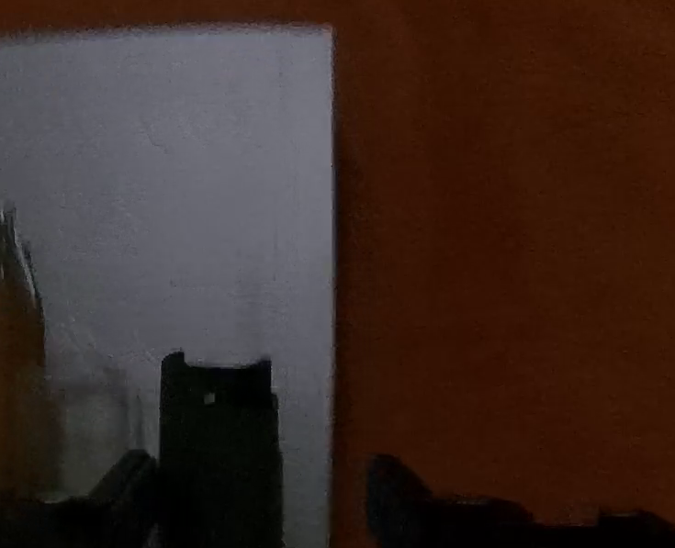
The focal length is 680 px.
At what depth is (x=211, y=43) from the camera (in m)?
0.221

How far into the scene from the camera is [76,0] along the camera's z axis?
285 mm

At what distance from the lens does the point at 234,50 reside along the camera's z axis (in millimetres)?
221

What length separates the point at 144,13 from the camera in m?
0.287

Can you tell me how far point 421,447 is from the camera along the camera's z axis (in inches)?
8.98
